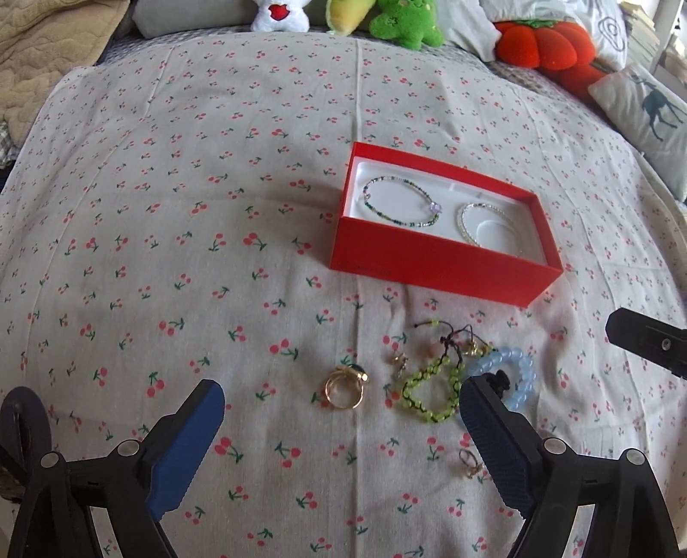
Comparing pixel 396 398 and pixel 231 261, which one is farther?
pixel 231 261

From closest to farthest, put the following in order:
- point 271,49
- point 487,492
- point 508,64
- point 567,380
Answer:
point 487,492 → point 567,380 → point 271,49 → point 508,64

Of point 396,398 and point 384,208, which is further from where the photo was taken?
point 384,208

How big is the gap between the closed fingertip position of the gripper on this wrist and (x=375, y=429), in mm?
77

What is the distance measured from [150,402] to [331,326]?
0.445 ft

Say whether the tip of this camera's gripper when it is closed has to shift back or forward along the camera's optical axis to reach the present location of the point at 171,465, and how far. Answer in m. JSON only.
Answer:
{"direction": "back", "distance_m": 0.065}

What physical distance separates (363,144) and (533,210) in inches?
6.61

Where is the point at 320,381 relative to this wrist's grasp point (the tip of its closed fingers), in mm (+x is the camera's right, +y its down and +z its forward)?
(-15, 24, 65)

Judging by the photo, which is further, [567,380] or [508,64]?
[508,64]

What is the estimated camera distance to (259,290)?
0.22 meters

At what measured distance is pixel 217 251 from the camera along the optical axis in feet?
0.74

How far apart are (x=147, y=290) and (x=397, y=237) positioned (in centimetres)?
18.5

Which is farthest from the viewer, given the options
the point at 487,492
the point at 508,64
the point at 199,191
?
the point at 508,64

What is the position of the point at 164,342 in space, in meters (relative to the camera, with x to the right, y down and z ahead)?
(-0.122, 0.037, 0.188)

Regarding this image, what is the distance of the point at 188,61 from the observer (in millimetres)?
348

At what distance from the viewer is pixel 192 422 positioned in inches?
3.19

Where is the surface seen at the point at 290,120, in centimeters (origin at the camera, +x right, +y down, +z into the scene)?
(-6.0, -19.1, 32.1)

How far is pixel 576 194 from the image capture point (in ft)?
1.17

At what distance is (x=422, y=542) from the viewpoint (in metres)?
0.14

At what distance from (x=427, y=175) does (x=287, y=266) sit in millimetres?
141

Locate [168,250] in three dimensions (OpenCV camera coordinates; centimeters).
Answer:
(-13.9, -3.0, 22.2)

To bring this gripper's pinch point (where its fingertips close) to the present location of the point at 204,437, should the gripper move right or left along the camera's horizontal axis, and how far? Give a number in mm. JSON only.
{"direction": "left", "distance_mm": 44}

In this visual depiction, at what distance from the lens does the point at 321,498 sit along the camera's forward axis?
154 mm

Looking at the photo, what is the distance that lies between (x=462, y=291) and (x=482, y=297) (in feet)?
0.07

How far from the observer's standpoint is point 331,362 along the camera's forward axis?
0.20 meters

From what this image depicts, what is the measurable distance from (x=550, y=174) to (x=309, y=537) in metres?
0.50

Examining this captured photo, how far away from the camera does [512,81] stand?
57.3cm
